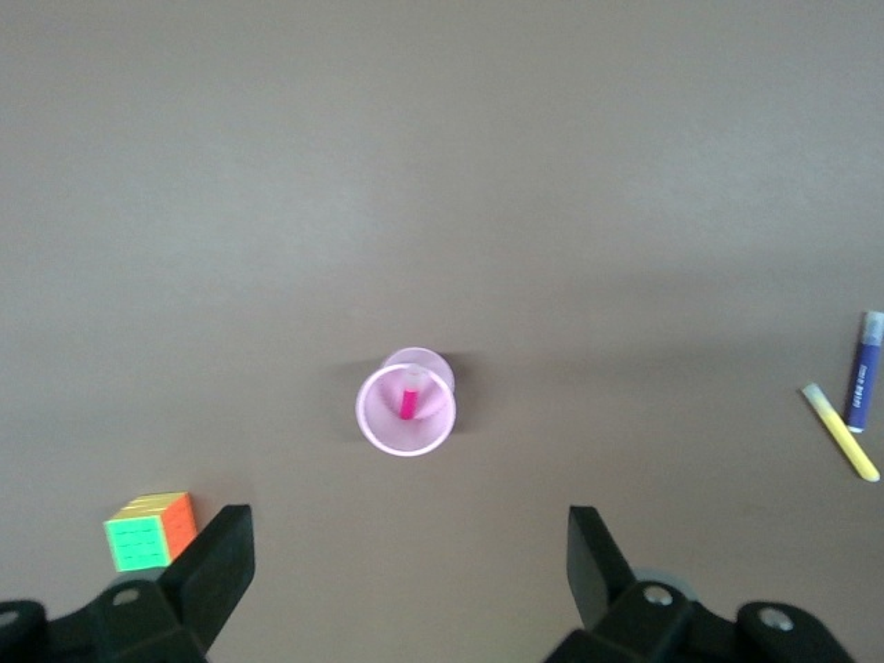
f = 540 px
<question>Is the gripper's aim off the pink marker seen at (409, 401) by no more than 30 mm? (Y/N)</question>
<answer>N</answer>
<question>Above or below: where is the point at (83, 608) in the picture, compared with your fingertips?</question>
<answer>below</answer>
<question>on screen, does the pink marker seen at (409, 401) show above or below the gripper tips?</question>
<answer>above</answer>
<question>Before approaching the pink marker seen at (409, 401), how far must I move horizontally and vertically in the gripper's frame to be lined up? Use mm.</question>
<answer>29 mm to the left, then 43 mm down</answer>
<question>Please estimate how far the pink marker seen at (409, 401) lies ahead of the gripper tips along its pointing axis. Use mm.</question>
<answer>~412 mm</answer>
